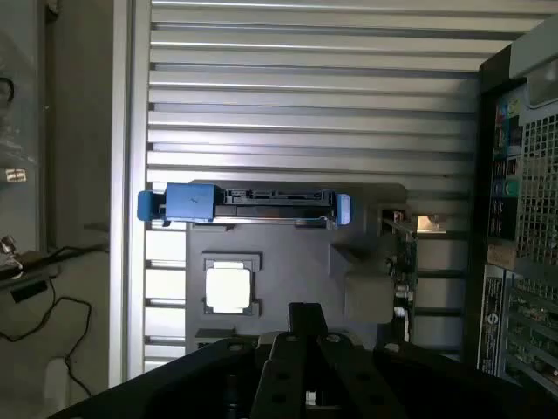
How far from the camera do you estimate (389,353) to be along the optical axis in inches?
3.95

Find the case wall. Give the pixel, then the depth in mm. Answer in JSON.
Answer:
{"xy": [522, 218], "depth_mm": 279}

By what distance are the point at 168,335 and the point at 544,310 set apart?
343 mm

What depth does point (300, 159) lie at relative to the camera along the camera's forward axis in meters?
0.344

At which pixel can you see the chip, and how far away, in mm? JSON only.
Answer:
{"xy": [228, 289], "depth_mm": 327}

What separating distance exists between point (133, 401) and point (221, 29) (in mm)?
353

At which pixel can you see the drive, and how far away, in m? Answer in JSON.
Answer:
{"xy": [252, 202], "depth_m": 0.190}

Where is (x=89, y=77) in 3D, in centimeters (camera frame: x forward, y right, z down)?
(116.3, -64.6, -46.6)

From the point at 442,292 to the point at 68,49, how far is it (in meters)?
1.365

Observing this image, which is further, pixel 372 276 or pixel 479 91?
pixel 479 91

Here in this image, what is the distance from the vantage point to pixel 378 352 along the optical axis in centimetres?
10.2

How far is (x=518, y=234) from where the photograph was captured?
28.2cm

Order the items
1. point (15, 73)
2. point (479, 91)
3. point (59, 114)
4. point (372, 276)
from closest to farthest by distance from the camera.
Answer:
point (372, 276)
point (479, 91)
point (15, 73)
point (59, 114)

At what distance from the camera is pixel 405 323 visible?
0.263 metres

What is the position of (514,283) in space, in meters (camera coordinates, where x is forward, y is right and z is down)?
(0.315, 0.220, 0.065)

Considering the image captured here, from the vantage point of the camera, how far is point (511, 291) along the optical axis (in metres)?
0.318

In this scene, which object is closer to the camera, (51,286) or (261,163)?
(261,163)

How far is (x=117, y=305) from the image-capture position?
13.91 inches

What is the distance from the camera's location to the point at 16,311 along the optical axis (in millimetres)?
1223

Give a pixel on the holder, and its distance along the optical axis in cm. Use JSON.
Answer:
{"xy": [289, 252], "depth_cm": 33.7}

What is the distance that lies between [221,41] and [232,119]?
7.9cm
